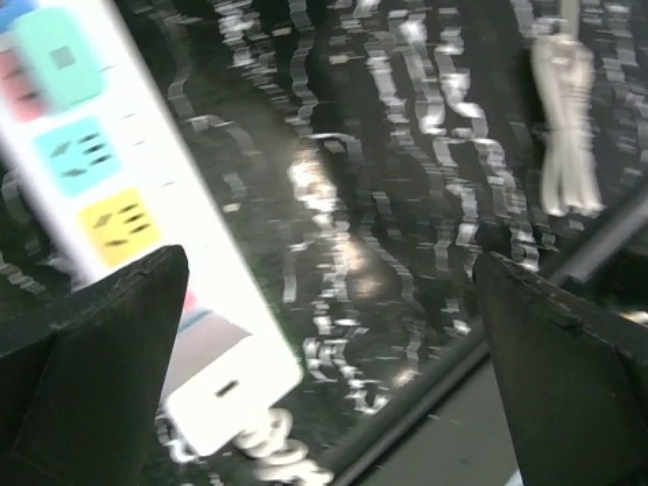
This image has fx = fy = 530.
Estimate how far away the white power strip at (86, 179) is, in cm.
26.8
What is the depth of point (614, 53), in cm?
59.4
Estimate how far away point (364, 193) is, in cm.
40.7
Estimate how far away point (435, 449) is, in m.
0.447
